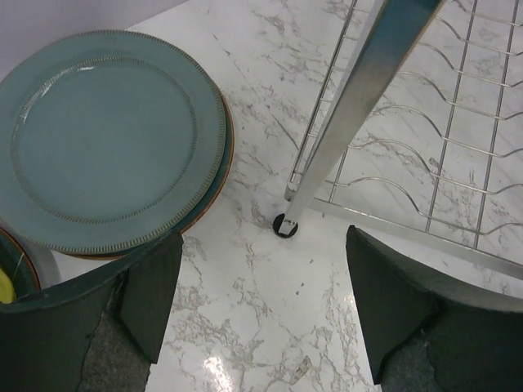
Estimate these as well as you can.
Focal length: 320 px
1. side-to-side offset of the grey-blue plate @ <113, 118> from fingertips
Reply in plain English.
With respect to the gripper tips, the lateral displacement of the grey-blue plate @ <113, 118> is 5.7 inches to the left.
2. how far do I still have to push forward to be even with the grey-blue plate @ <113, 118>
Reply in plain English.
The axial distance from the jaws to the grey-blue plate @ <113, 118> is 6.9 inches.
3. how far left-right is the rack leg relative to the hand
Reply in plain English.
The off-center distance of the rack leg from the gripper centerline is 1.1 inches to the right.
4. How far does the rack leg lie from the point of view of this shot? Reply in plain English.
The rack leg appears at a camera distance of 2.5 inches.
